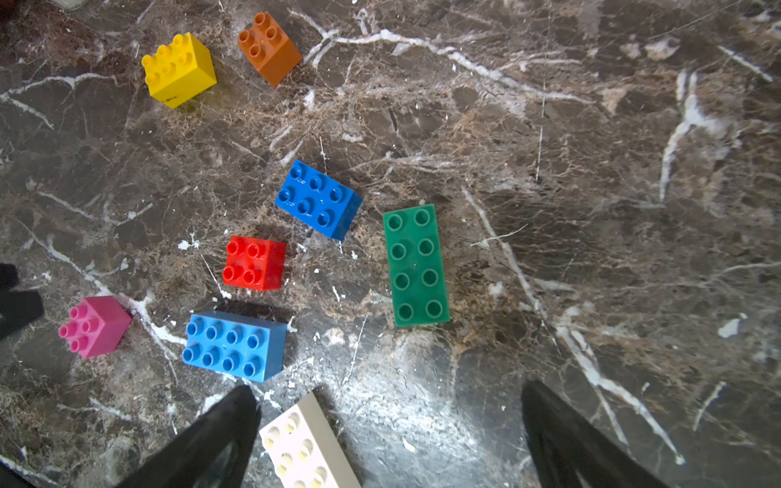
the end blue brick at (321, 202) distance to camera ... 17.7 centimetres
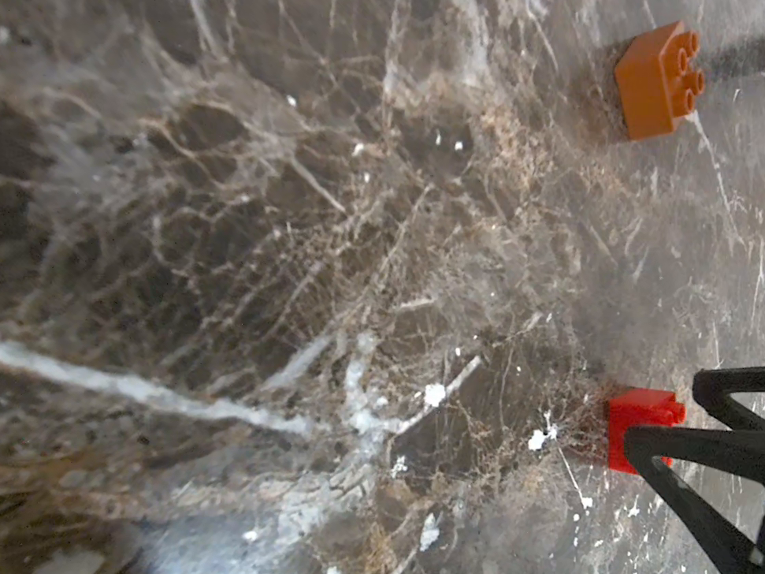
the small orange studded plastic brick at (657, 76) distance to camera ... 21.8 centimetres
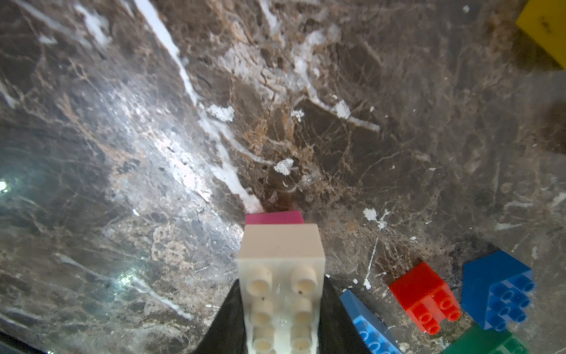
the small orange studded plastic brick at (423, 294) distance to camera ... 13.3 centimetres
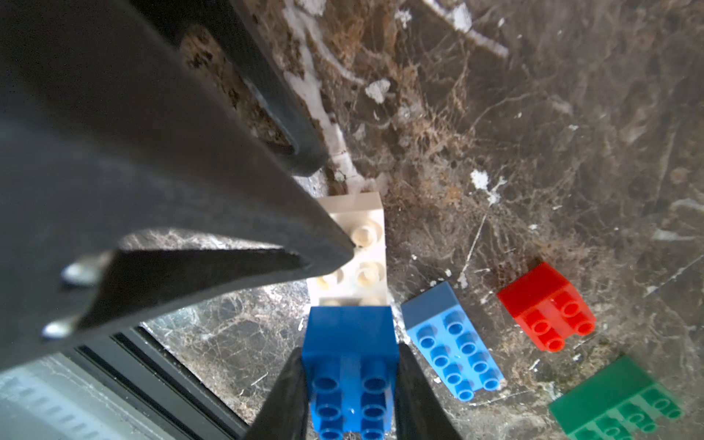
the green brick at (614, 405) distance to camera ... 16.0 centimetres
